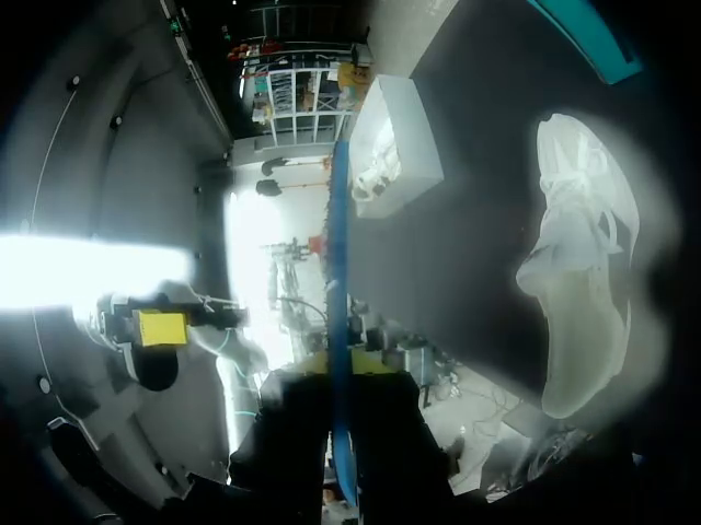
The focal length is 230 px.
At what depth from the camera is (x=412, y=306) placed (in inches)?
25.79

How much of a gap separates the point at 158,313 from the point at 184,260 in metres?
4.423

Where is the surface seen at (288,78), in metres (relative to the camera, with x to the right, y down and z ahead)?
(-0.792, -2.737, 2.499)

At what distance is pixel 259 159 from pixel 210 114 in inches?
63.67

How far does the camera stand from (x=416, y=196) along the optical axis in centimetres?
54.5

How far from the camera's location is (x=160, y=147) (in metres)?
2.371

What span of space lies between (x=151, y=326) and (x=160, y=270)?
3.555 meters

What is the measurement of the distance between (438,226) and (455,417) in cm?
189.6

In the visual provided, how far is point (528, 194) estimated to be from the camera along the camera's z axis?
0.226 metres

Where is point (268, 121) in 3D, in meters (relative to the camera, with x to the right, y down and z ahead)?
(-1.467, -2.846, 3.797)

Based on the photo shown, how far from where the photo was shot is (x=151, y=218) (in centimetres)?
248.3

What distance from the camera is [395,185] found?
46.5 centimetres

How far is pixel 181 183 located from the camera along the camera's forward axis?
3.280 metres

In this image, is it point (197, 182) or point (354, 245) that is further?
point (197, 182)

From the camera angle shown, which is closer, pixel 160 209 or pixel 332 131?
pixel 160 209

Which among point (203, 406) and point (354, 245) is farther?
point (203, 406)

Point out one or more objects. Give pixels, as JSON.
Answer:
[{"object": "insole", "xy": [338, 318]}, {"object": "shoe", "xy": [579, 273]}]

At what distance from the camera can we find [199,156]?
3.785 m
